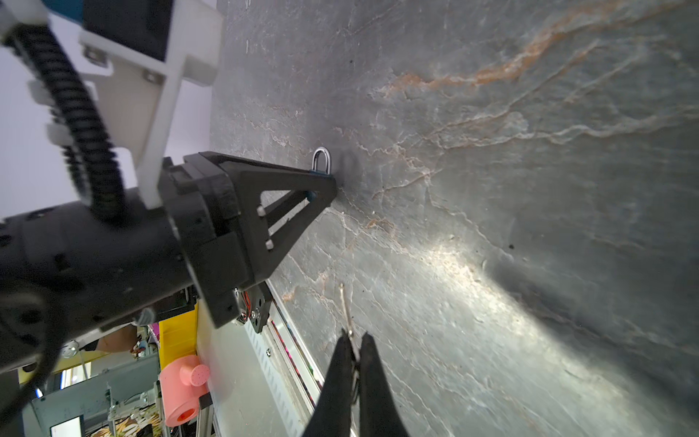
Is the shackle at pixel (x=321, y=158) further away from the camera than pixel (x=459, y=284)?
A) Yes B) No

A

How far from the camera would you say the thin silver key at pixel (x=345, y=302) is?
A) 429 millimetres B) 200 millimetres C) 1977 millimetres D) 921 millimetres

B

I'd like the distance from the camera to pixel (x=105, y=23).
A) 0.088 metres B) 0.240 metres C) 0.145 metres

A

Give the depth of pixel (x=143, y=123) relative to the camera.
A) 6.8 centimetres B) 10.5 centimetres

B

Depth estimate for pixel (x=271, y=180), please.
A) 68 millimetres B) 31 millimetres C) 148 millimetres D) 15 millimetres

C

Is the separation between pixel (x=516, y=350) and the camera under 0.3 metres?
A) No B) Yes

B

